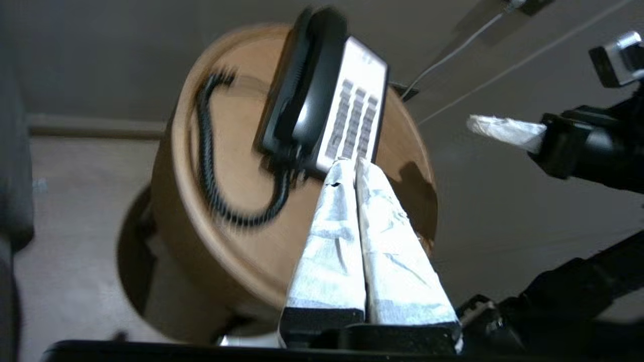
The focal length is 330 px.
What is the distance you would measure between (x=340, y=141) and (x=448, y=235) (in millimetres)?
902

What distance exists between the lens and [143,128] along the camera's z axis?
0.936 metres

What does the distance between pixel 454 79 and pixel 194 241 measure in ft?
2.906

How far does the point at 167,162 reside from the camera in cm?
33.2

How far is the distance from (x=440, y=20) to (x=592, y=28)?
0.443 metres

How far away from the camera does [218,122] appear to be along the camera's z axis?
0.360 m

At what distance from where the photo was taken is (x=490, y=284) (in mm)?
1053

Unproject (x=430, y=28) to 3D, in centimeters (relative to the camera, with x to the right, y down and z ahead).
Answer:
(21.9, -33.6, 68.3)

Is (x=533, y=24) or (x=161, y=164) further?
(x=533, y=24)

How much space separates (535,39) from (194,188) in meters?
0.929

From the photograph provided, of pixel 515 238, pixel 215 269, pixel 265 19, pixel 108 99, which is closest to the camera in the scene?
pixel 215 269

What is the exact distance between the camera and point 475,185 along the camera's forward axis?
1.075 m

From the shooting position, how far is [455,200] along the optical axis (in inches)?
44.85

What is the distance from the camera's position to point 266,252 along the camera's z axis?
34.7 centimetres

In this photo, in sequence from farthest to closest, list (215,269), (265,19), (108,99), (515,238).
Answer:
(515,238) → (108,99) → (265,19) → (215,269)

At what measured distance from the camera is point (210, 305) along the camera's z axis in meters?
0.980

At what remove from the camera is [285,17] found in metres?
0.601

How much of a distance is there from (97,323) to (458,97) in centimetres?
124.7

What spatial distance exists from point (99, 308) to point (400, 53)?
3.231ft

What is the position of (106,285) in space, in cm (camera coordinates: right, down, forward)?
(-58.2, 25.9, 85.1)

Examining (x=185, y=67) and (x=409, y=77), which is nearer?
(x=185, y=67)

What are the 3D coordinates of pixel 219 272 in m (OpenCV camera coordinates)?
(-0.110, 0.088, 0.337)
